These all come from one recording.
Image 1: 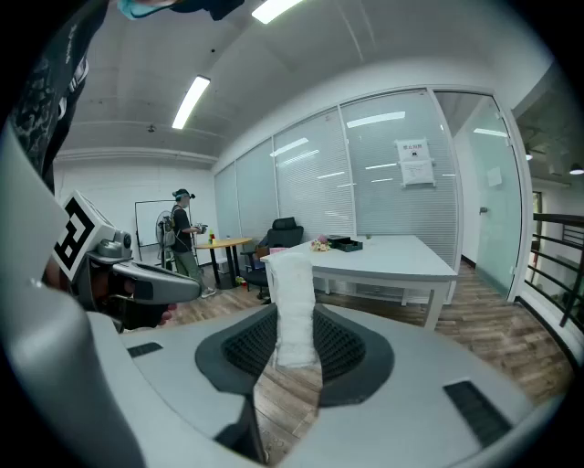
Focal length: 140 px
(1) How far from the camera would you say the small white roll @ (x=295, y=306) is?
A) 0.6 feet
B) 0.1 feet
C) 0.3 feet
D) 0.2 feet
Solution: C) 0.3 feet
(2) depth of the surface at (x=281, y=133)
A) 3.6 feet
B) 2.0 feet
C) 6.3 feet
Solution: C) 6.3 feet
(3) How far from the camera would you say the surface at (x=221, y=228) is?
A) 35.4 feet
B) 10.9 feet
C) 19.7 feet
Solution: B) 10.9 feet
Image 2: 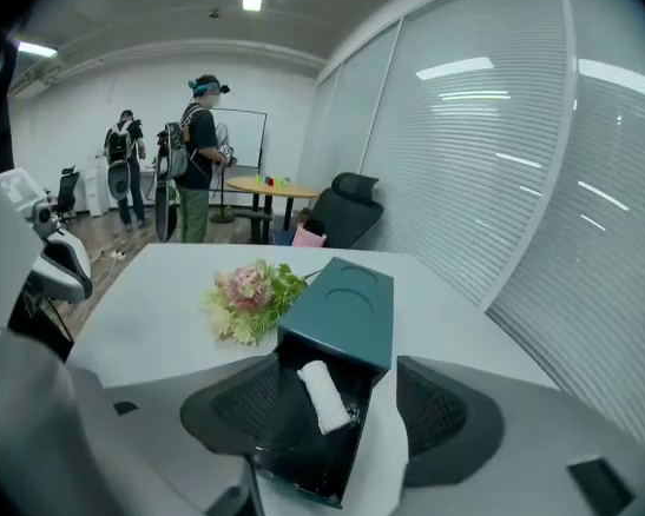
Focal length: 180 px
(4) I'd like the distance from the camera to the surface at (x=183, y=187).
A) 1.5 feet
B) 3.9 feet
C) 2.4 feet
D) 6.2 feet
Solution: B) 3.9 feet
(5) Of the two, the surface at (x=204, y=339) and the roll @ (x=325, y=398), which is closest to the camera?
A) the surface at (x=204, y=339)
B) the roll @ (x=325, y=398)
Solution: B) the roll @ (x=325, y=398)
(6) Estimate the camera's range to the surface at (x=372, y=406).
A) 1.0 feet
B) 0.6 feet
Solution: B) 0.6 feet
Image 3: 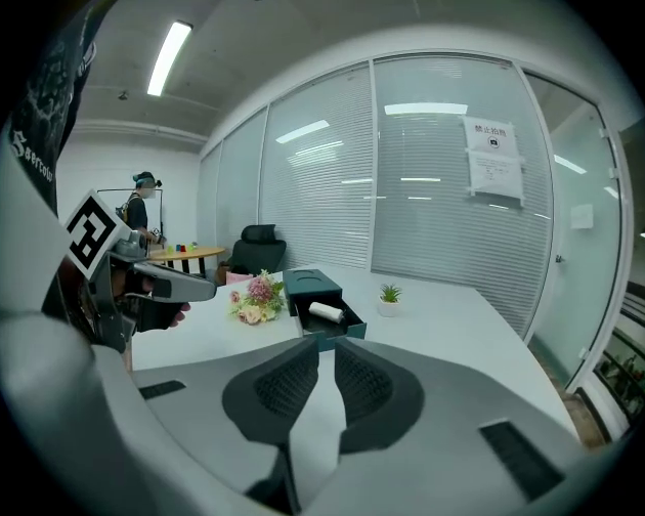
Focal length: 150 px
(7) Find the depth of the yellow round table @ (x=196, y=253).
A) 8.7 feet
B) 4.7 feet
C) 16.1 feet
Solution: B) 4.7 feet
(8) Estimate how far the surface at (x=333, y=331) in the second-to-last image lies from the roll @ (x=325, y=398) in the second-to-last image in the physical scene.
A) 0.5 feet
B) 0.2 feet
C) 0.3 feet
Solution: C) 0.3 feet
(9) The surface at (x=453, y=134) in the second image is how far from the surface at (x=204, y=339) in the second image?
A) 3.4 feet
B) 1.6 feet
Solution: A) 3.4 feet
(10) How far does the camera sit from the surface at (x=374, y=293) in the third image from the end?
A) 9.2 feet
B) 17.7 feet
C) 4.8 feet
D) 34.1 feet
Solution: C) 4.8 feet
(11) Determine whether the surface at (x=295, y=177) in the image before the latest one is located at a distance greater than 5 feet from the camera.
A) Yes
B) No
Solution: A) Yes
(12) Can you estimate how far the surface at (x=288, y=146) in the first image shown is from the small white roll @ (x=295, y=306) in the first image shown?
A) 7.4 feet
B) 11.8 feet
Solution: A) 7.4 feet
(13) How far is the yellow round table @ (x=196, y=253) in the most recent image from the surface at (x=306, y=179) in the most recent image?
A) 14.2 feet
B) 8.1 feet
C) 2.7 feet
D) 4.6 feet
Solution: D) 4.6 feet
